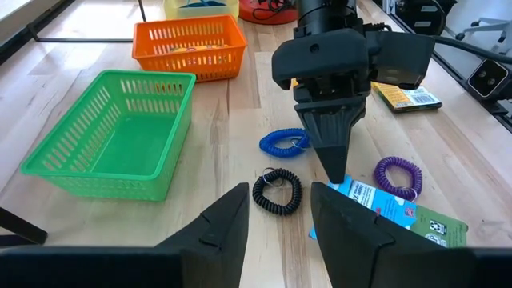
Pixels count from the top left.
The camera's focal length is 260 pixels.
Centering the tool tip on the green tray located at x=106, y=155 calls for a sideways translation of 18.0cm left.
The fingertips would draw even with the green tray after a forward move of 16.7cm.
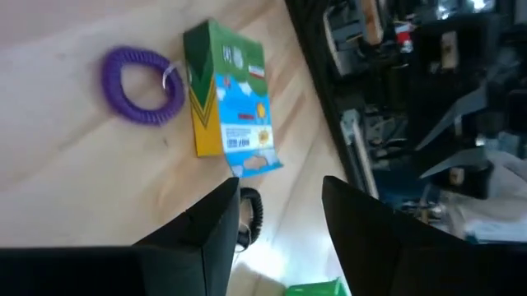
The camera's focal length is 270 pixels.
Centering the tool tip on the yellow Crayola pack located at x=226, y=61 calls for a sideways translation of 3.8cm left.
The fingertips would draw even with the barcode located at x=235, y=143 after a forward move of 8.9cm.
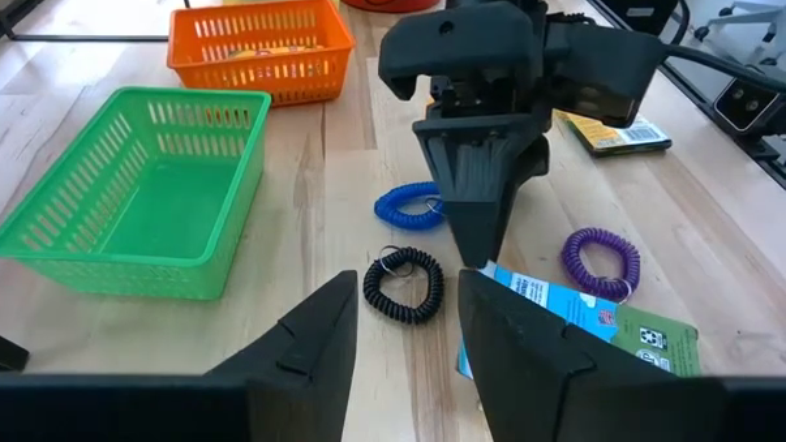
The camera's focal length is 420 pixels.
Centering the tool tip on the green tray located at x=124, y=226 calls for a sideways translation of 18.0cm left.
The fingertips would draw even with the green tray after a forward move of 16.7cm.
